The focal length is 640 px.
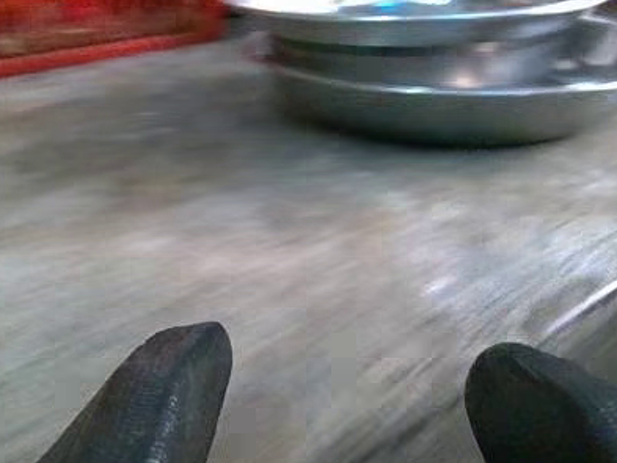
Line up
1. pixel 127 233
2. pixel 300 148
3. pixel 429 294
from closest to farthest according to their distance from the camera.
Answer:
pixel 429 294 → pixel 127 233 → pixel 300 148

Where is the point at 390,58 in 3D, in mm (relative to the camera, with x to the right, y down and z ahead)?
(28, -59, 224)

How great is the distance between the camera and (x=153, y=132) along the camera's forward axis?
0.273 metres

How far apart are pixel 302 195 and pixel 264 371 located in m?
0.092

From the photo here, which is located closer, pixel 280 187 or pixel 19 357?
pixel 19 357

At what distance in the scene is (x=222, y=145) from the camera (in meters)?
0.255

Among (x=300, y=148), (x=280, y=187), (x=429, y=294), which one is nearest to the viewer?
(x=429, y=294)

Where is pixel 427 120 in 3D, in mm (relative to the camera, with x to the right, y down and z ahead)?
(42, -40, 230)

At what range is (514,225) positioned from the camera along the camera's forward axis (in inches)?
7.34

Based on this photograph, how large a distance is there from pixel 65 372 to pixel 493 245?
11.4 cm

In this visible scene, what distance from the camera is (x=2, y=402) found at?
0.119 meters

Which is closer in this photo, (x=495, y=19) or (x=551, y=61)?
(x=495, y=19)

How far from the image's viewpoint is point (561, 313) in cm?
14.8

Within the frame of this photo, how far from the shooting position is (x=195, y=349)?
0.325 ft

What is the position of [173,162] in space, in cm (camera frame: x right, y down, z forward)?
(-5.0, -2.6, 24.0)

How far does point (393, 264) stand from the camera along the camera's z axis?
0.166 m

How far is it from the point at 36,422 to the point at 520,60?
0.671 feet

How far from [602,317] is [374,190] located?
8.2 cm

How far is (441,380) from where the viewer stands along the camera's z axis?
126 mm

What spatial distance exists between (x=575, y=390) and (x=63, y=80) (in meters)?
0.347

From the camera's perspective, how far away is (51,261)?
0.560ft

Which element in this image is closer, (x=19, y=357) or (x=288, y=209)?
(x=19, y=357)

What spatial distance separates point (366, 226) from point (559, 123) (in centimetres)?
10.0
